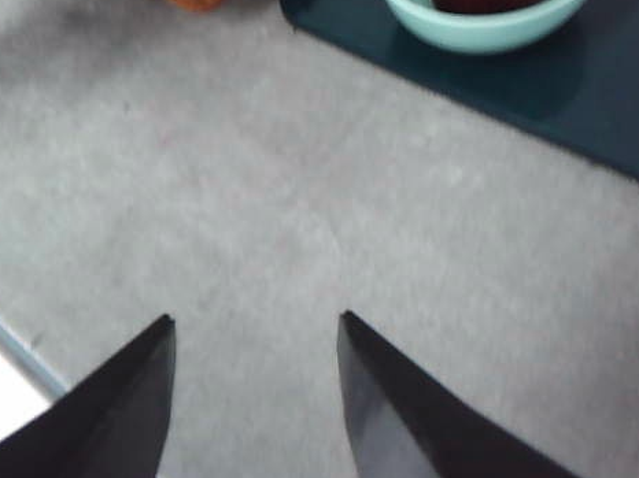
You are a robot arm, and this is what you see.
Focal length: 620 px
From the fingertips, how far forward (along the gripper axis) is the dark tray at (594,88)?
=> roughly 8.5 inches
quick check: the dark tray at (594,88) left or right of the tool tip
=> right
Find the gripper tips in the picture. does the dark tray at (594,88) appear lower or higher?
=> higher
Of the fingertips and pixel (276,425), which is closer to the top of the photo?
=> the fingertips
